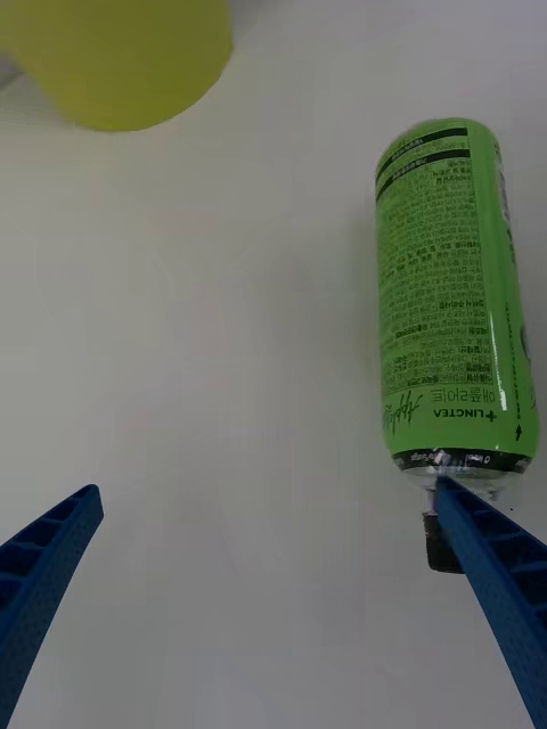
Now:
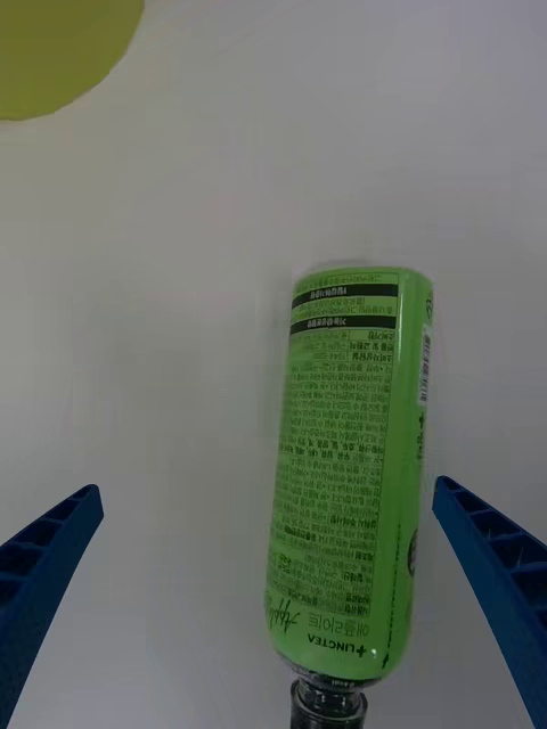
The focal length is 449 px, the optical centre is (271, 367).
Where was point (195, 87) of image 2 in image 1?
[276, 86]
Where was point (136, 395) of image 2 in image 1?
[244, 297]
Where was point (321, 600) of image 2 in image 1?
[442, 376]
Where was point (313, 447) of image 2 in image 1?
[413, 257]
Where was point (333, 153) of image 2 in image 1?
[392, 105]
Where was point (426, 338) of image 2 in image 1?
[500, 174]
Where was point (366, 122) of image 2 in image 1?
[416, 81]
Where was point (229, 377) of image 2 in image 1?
[325, 271]
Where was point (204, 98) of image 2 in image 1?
[284, 91]
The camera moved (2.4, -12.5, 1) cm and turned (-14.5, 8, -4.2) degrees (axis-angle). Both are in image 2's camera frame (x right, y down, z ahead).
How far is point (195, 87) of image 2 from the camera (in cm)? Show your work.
Match in image 1: (276, 86)
Lens distortion: small
With the camera's turn undone = (276, 86) rotated by (14.5, -8, 4.2) degrees = (237, -110)
Shift in y = -110 - 87 = -197 px
Pixels from centre = -110 - 367 = -477 px
Depth = (focal length * move down - pixels from centre * move ahead) / shift = (449 * (-12.5) - (-477) * 1) / (-197) = (-5612.5 - (-477)) / (-197) = -5135.5 / (-197) = 26.1 cm
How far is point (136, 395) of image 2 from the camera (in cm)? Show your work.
Match in image 1: (244, 297)
Lens distortion: small
With the camera's turn undone = (244, 297) rotated by (14.5, -8, 4.2) degrees = (185, 166)
Shift in y = 166 - 395 = -229 px
Pixels from centre = 166 - 367 = -201 px
Depth = (focal length * move down - pixels from centre * move ahead) / shift = (449 * (-12.5) - (-201) * 1) / (-229) = (-5612.5 - (-201)) / (-229) = -5411.5 / (-229) = 23.6 cm
